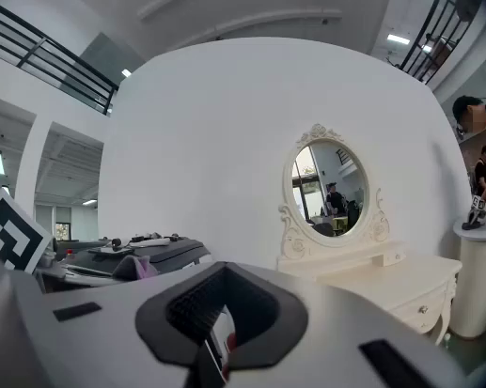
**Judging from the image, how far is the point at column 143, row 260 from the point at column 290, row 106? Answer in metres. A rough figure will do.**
1.05 m.

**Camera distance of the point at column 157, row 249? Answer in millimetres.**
398 mm.

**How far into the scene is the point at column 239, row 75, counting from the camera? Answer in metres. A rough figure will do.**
0.95 m.

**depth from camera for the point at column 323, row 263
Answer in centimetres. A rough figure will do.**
68 cm.

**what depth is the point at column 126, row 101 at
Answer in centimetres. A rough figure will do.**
131 cm.

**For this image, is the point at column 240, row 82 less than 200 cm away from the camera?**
Yep.

